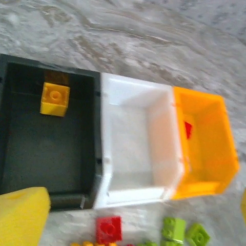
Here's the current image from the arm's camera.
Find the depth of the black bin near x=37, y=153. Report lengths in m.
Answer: 0.293 metres.
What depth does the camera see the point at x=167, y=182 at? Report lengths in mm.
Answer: The point at x=167, y=182 sits about 305 millimetres away.
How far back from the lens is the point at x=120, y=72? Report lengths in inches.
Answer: Somewhere near 15.6 inches.
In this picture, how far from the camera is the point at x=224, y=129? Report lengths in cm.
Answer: 35.5 centimetres.
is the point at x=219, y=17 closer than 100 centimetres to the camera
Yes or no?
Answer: Yes.
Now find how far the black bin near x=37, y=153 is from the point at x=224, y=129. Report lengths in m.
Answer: 0.314 metres
